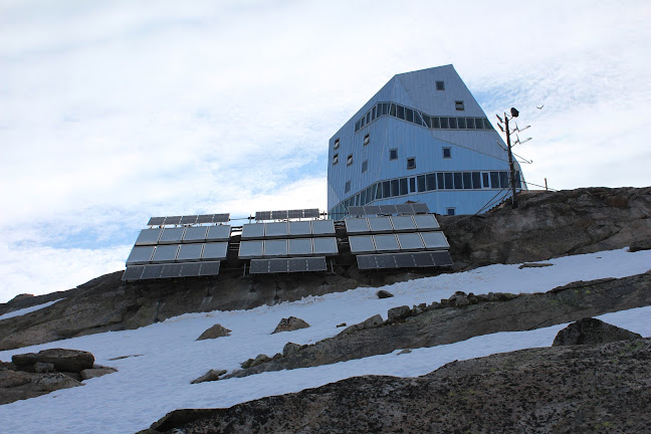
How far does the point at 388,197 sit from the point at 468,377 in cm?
4514

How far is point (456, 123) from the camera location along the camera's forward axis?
5294 centimetres

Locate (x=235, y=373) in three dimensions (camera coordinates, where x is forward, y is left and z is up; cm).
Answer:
(1481, 257, -446)

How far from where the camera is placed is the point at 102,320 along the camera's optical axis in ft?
91.5

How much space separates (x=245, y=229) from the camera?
33.9 meters

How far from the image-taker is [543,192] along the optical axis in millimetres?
35250

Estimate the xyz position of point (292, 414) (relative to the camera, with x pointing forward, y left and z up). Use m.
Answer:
(5.93, 0.37, -2.26)

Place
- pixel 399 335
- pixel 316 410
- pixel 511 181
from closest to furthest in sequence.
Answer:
pixel 316 410 → pixel 399 335 → pixel 511 181

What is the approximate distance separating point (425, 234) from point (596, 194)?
11059 mm

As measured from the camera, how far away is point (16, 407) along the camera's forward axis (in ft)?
42.9

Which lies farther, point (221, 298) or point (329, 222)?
point (329, 222)

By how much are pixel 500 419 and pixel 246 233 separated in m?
28.7

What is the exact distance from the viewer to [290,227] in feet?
111

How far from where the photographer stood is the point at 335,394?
20.5 ft

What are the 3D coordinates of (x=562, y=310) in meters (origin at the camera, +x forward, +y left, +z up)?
(14.79, -6.75, -2.68)

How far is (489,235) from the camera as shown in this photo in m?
31.4

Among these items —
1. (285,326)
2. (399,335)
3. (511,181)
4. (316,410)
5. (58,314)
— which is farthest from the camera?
(511,181)

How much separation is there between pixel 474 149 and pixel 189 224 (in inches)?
1173

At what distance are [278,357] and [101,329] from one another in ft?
52.9

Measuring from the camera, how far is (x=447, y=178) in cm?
5003

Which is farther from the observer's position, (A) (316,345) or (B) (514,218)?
(B) (514,218)

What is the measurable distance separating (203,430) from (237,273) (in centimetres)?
2547
